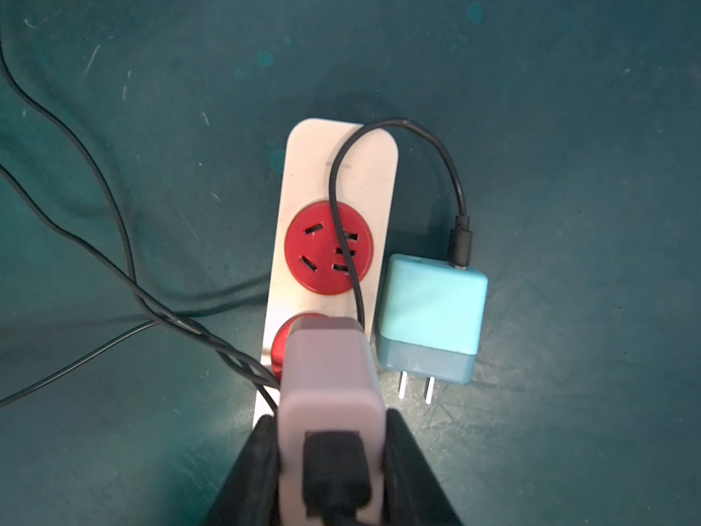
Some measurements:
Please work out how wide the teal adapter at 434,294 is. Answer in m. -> 0.043 m wide.
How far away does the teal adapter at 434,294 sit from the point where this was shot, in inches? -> Close to 5.6 in.
